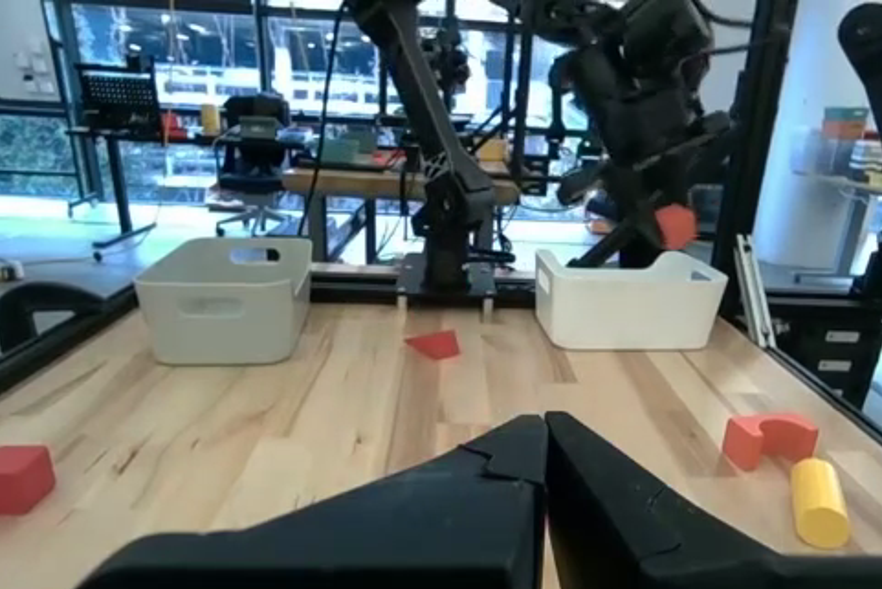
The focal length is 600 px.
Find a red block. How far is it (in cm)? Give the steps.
Pixel: (10, 479)
Endpoints: (9, 446), (9, 514)
Size in the image = 514 - 446 = 68 px
Real size ≈ 4.1 cm
Distance from the camera = focal length · real size / size in the image = 600 · 4.1 / 68 = 36.2 cm
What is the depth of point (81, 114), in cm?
401.7
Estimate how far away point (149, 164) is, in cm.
420.7
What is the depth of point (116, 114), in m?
3.798
